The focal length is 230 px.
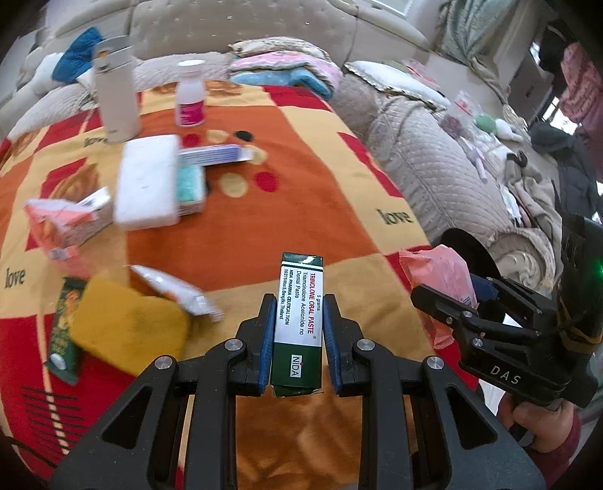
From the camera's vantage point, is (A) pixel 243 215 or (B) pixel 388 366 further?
(A) pixel 243 215

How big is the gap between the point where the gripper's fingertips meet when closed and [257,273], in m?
0.082

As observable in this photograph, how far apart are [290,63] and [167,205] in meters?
0.907

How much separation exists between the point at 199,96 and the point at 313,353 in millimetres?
357

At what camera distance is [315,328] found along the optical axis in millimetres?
103

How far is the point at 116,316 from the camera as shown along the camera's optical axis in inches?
4.93

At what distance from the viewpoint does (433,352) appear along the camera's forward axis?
0.627 feet

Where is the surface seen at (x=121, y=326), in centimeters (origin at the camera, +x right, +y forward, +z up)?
(-12.7, 12.3, -5.7)

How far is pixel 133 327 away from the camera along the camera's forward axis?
0.415 feet

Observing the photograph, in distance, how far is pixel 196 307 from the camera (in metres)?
0.152

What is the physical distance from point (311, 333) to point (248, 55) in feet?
3.706

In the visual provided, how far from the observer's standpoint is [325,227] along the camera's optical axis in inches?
9.71

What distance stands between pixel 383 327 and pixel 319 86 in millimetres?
942

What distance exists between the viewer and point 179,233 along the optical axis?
0.673ft

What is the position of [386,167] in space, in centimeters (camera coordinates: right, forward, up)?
(44.0, 104.8, 39.3)

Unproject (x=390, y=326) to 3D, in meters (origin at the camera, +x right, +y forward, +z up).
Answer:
(0.087, 0.198, -0.076)

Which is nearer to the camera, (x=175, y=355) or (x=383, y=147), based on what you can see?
(x=175, y=355)

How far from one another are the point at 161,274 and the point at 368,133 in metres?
1.213

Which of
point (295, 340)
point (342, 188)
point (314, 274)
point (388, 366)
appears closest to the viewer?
point (388, 366)

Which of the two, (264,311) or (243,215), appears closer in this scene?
(264,311)

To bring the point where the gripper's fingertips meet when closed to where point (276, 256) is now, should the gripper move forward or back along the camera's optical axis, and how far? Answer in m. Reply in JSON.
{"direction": "forward", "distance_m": 0.086}

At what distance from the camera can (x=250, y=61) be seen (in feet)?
2.407

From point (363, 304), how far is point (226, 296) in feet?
0.403

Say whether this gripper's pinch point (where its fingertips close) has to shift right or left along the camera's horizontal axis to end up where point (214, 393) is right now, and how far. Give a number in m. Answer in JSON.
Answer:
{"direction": "left", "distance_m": 0.023}

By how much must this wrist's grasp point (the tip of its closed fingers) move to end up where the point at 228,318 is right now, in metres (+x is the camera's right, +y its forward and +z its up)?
(-0.056, 0.046, -0.024)

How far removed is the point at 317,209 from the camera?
0.848 feet

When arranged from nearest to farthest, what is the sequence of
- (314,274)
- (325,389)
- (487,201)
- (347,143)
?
(314,274)
(325,389)
(347,143)
(487,201)
